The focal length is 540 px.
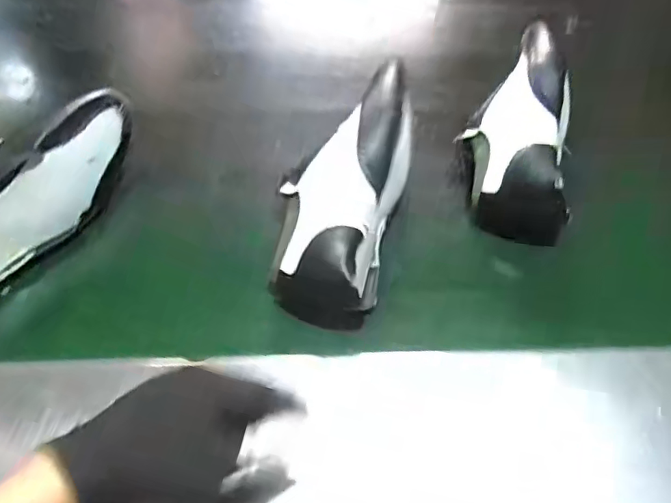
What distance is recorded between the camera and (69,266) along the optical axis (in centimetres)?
54.7

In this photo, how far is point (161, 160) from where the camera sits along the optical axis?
0.59 m

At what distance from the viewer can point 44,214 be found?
0.53 m

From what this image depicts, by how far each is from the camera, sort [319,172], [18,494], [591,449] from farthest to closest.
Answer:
1. [319,172]
2. [591,449]
3. [18,494]

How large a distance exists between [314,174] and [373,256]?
0.314 ft

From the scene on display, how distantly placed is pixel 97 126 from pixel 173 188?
9.5 centimetres

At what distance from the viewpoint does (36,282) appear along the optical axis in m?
0.53

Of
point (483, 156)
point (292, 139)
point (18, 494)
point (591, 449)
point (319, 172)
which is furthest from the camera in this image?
point (292, 139)

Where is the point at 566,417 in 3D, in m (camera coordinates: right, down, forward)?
(0.191, 0.137, 0.446)

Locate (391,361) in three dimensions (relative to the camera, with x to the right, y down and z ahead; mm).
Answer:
(49, 95, 471)

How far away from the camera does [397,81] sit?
558mm

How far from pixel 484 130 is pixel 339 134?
0.17 metres

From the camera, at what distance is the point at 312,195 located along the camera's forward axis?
0.51m

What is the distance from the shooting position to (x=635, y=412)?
17.13 inches

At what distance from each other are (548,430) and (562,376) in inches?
1.82

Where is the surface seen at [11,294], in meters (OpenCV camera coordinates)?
(-0.308, 0.041, 0.521)

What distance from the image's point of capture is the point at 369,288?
51.2 cm

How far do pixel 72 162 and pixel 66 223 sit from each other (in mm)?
61

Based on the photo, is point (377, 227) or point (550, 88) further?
point (550, 88)

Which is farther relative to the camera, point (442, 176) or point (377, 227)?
point (442, 176)

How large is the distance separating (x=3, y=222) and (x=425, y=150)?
0.47m

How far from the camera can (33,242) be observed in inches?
20.76

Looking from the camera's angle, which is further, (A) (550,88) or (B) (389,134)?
(A) (550,88)
